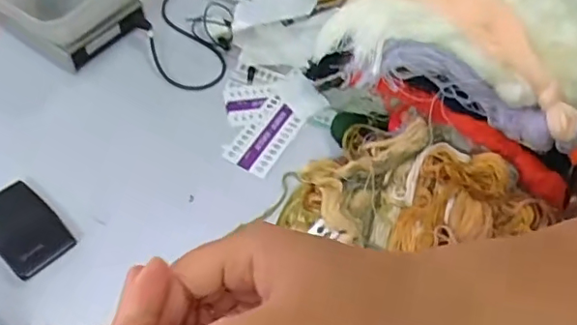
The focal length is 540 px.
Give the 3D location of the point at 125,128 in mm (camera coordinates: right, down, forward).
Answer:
(-271, -57, 908)

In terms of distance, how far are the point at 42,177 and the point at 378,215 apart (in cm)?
52.6

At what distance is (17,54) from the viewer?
38.88 inches

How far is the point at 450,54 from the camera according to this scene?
84.1 cm

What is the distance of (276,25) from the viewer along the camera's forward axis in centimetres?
105.8

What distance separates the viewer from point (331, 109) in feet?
3.135

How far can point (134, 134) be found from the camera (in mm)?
904

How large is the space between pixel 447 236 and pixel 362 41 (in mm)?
342

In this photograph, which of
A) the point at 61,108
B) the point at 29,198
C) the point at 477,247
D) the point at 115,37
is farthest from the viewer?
the point at 115,37

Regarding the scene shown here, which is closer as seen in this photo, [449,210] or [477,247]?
[477,247]

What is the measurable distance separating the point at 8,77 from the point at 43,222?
30.3cm

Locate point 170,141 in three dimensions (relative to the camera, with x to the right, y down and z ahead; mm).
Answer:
(-195, -34, 904)

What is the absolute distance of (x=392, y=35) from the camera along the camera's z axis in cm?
85.9

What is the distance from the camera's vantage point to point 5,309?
741 millimetres

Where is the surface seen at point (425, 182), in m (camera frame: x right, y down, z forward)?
(0.205, 0.030, 0.800)

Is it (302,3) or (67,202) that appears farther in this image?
(302,3)

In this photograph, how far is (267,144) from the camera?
92.6cm

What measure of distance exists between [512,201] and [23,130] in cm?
78.2

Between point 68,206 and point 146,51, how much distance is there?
0.323 meters

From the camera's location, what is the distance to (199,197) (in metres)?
0.862

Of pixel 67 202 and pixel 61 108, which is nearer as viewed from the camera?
pixel 67 202

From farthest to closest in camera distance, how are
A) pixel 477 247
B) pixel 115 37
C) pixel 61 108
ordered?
pixel 115 37 > pixel 61 108 > pixel 477 247

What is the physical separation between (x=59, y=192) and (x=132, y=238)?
5.49 inches
